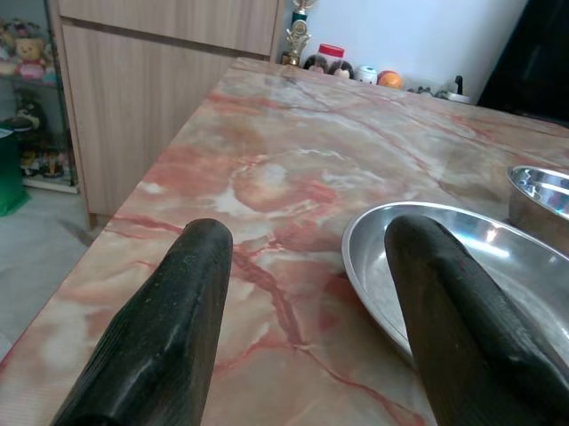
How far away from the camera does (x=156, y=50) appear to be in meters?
0.947

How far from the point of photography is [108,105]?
1029 mm

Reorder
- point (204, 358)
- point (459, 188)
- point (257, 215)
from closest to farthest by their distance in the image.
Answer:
point (204, 358)
point (257, 215)
point (459, 188)

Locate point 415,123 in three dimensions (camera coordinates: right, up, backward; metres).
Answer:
(0.232, 0.159, -0.647)

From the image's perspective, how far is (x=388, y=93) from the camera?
2.689ft

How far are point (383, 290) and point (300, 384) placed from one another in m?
0.089

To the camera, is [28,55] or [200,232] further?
[28,55]

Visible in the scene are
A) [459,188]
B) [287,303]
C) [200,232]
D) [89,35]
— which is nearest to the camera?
[200,232]

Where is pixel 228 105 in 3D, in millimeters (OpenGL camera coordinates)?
(-88, 158, -532)

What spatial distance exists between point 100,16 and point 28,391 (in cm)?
100.9

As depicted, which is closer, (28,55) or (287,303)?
(287,303)

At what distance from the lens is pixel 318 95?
0.680 metres

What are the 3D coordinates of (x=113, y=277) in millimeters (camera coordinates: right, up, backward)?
(-104, -40, -214)

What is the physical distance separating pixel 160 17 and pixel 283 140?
0.683 meters

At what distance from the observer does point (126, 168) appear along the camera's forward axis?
1145 mm

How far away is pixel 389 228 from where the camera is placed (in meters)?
0.109

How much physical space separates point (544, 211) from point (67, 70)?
1.131 m

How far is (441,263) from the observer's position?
0.076 m

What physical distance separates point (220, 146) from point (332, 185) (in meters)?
0.134

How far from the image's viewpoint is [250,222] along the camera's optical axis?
28.8 centimetres

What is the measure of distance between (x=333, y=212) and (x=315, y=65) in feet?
3.835

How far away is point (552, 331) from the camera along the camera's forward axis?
0.239m

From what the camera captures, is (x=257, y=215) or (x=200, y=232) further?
(x=257, y=215)
